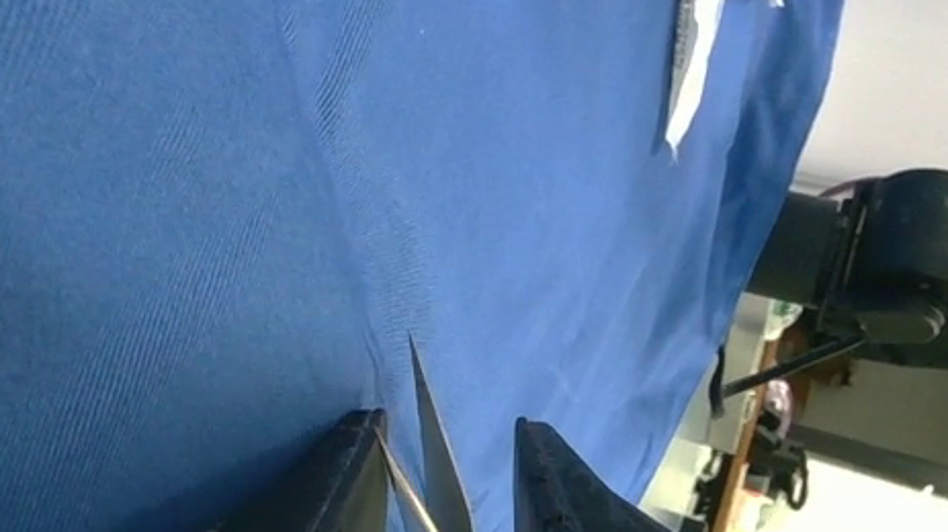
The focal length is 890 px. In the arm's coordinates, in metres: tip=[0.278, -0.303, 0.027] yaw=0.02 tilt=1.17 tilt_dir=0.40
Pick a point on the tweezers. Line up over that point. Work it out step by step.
Tweezers: at (437, 510)
Going straight down, the gripper lands at: (391, 414)
Error right in the image ≈ 0.011 m
Error up in the image ≈ -0.029 m
Image right, in the arm's axes = (cos(yaw), sin(yaw)) = (cos(0.02), sin(0.02)) = (1.000, 0.020)
Image up, in the arm's axes = (-sin(yaw), cos(yaw)) = (-0.020, 1.000)
Move = error right × image right + error up × image up = 0.011 × (1.000, 0.020) + (-0.029) × (-0.020, 1.000) = (0.012, -0.029) m
Target = tip + move = (0.278, -0.303) + (0.012, -0.029) = (0.290, -0.332) m
Distance to move = √(0.012² + (-0.029)²) = 0.031 m
Lined up to begin with (within 0.02 m)? 0.031 ≥ 0.02, so no
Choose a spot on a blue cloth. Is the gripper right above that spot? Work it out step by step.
Blue cloth: at (111, 117)
Going straight down, the gripper lands at: (391, 414)
Error right in the image ≈ -0.051 m
Error up in the image ≈ 0.067 m
Image right, in the arm's axes = (cos(yaw), sin(yaw)) = (cos(0.02), sin(0.02)) = (1.000, 0.020)
Image up, in the arm's axes = (-sin(yaw), cos(yaw)) = (-0.020, 1.000)
Move = error right × image right + error up × image up = -0.051 × (1.000, 0.020) + 0.067 × (-0.020, 1.000) = (-0.052, 0.066) m
Target = tip + move = (0.278, -0.303) + (-0.052, 0.066) = (0.226, -0.237) m
Distance to move = √((-0.052)² + 0.066²) = 0.084 m
Lined up (within 0.02 m)? 0.084 ≥ 0.02, so no
